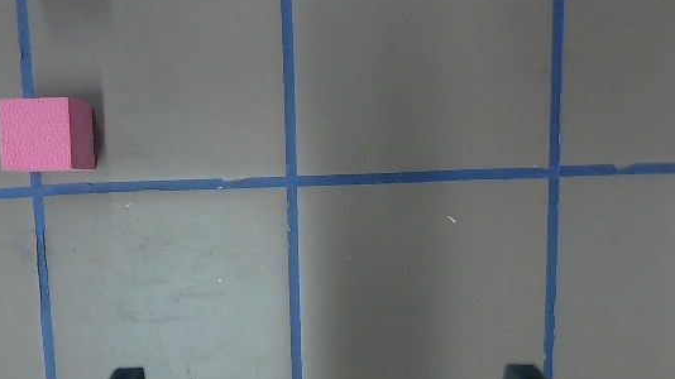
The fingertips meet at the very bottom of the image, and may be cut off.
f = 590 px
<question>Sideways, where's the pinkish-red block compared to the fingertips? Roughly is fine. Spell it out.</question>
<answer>eight inches left</answer>
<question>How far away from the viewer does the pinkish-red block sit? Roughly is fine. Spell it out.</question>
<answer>nineteen inches</answer>
